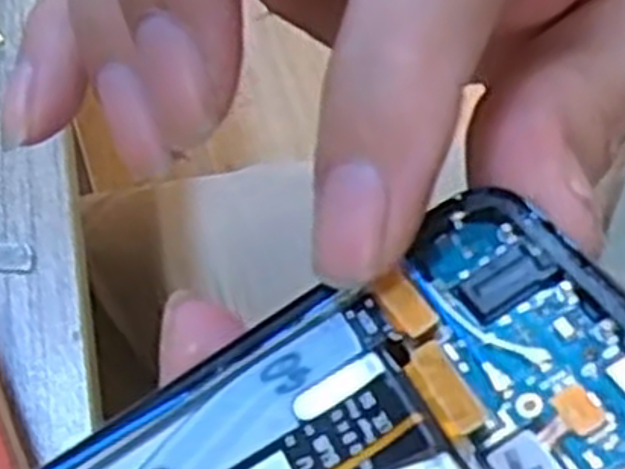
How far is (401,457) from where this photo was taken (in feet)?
0.40

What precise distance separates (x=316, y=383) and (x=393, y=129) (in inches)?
1.30

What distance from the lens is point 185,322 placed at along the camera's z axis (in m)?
0.15

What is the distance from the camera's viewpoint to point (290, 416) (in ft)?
0.43

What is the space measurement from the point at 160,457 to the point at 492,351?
4.3cm

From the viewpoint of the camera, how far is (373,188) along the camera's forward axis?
136mm

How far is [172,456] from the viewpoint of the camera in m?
0.13

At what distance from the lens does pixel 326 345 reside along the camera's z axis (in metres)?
0.14

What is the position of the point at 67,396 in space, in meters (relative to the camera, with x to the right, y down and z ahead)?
(-0.056, 0.037, 0.241)

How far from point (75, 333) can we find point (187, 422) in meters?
0.12

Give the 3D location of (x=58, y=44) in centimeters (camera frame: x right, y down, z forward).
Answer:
(-4.2, -3.2, 17.5)

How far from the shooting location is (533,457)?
0.12m

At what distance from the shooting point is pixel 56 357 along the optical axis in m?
0.25

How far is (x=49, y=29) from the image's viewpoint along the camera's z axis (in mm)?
176

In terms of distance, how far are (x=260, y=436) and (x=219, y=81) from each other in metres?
0.04

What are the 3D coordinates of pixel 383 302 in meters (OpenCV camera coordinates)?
(0.009, 0.009, 0.137)

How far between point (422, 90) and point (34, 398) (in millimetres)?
143
